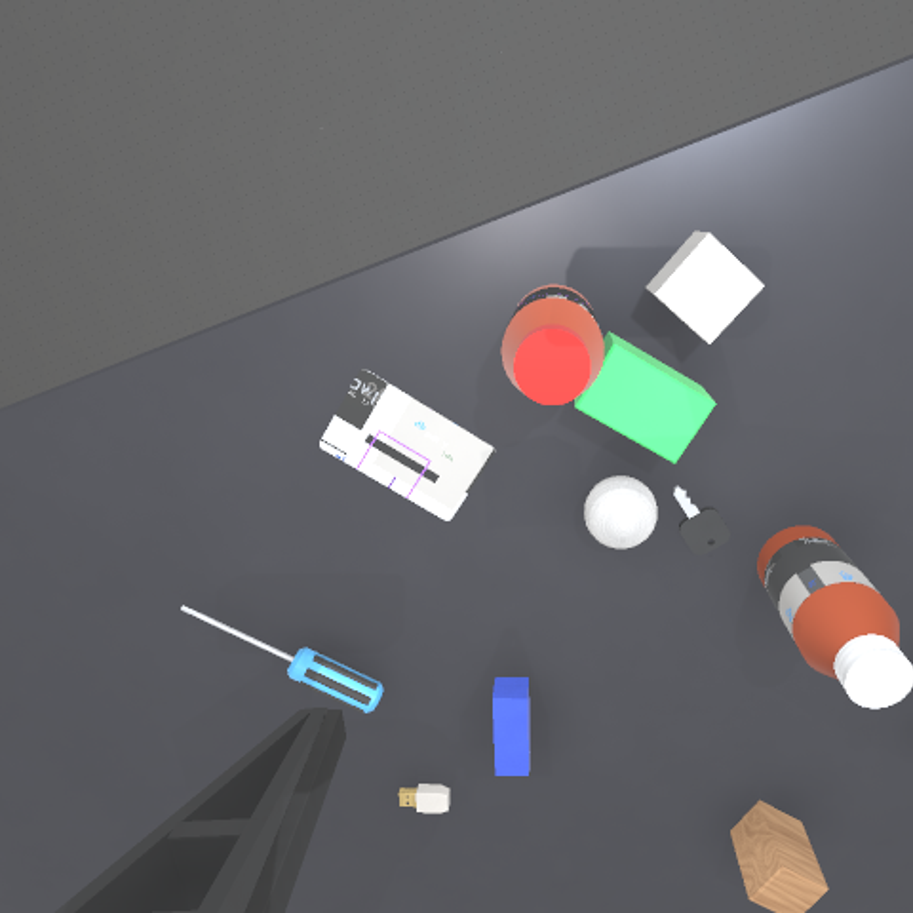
Give me the depth of the bottle seen at (x=835, y=615). Give it in cm. ~31.8 centimetres
Along the gripper's pointing direction, would the block seen at (x=704, y=286) lie beyond a 60 centimetres advance? Reply YES or NO. NO
Tell me how far the end effector's fingertips are from the bottle seen at (x=552, y=347). Give it in cm. ~18.7 centimetres
